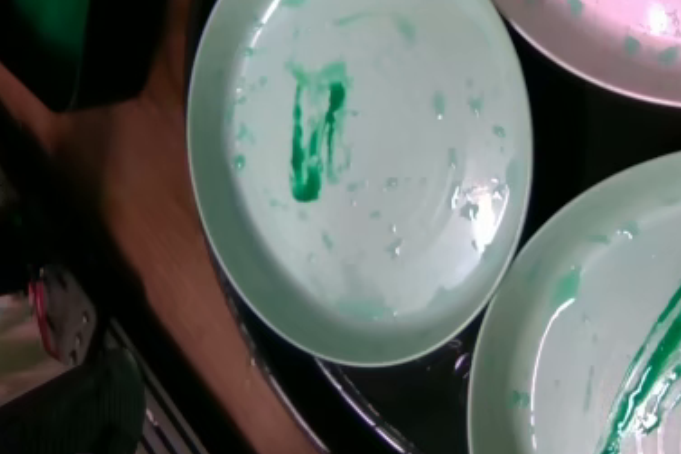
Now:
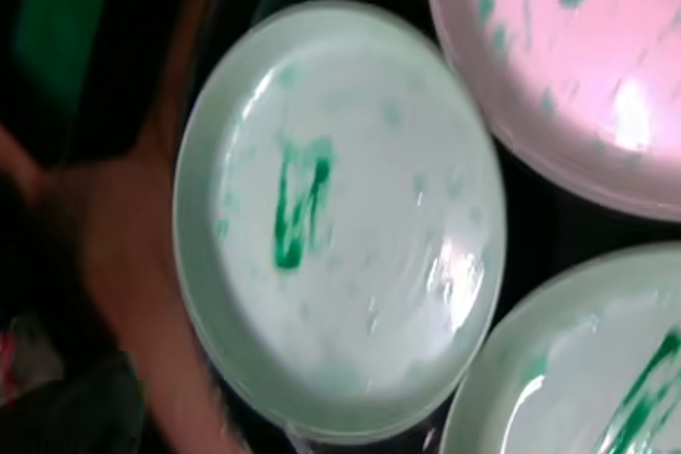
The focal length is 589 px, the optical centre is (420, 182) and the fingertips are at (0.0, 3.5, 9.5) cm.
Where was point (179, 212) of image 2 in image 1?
[194, 149]
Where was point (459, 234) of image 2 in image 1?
[483, 150]
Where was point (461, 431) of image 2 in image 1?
[491, 354]
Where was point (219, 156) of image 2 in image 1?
[230, 88]
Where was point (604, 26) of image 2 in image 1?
out of view
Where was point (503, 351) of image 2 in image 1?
[532, 270]
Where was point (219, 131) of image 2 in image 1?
[228, 62]
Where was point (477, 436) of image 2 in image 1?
[508, 358]
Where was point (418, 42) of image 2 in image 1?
out of view
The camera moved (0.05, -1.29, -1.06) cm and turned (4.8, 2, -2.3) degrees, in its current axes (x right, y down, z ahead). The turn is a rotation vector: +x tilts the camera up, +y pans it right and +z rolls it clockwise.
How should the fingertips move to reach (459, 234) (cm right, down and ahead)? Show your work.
Match in image 1: (483, 150)
Lens distortion: small
Corrected for the turn = (483, 150) rotated by (-4.8, -2, 2.3) degrees = (462, 202)
Parallax in y = 202 - 234 = -32 px
Pixels from centre = 202 - 182 = 20 px
Depth = (focal length * move down - pixels from centre * move ahead) / parallax = (589 * (-1.29) - 20 * (-1.06)) / (-32) = (-759.81 - (-21.2)) / (-32) = -738.61 / (-32) = 23.1 cm
Right of the camera = (x - centre x) * depth / focal length = (459 - 420) * 23.1 / 589 = 1.5 cm
Down from the camera = (y - centre y) * depth / focal length = (234 - 182) * 23.1 / 589 = 2.0 cm
Offset = (right, down, depth) - fingertips = (1.5, 2.0, 23.1) - (0.0, 3.5, 9.5) = (1.5, -1.5, 13.6) cm
Between the fingers? no
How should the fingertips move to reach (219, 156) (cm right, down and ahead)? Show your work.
Match in image 1: (230, 88)
Lens distortion: small
Corrected for the turn = (230, 88) rotated by (-4.8, -2, 2.3) degrees = (212, 129)
Parallax in y = 129 - 156 = -27 px
Pixels from centre = 129 - 182 = -53 px
Depth = (focal length * move down - pixels from centre * move ahead) / parallax = (589 * (-1.29) - (-53) * (-1.06)) / (-27) = (-759.81 - 56.18) / (-27) = -815.99 / (-27) = 30.2 cm
Right of the camera = (x - centre x) * depth / focal length = (219 - 420) * 30.2 / 589 = -10.3 cm
Down from the camera = (y - centre y) * depth / focal length = (156 - 182) * 30.2 / 589 = -1.3 cm
Offset = (right, down, depth) - fingertips = (-10.3, -1.3, 30.2) - (0.0, 3.5, 9.5) = (-10.3, -4.8, 20.7) cm
Between the fingers? no
